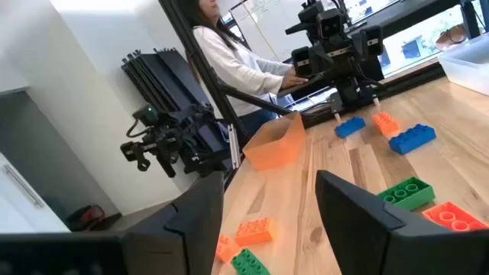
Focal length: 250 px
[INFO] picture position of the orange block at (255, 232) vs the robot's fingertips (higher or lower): lower
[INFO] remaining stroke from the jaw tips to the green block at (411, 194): 16.9 cm
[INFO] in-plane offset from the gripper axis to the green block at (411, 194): right 19.3 cm; down 11.9 cm
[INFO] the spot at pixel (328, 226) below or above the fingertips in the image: below
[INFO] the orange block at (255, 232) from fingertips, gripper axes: left 0.1 cm; down 22.3 cm; forward 22.0 cm
